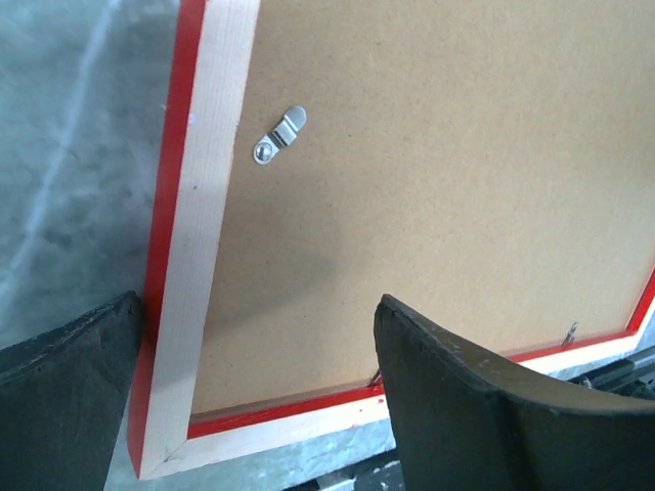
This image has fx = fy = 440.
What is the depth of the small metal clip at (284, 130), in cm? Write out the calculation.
Real span ≈ 2.5 cm
Edges: (256, 162), (304, 110)
Span in the image = √((304 − 256)² + (162 − 110)²) = 71 px
Depth = focal length × real span / span in the image = 440 × 2.5 / 71 = 15.5 cm
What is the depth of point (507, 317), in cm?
28.0
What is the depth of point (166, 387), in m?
0.159
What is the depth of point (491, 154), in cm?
21.3
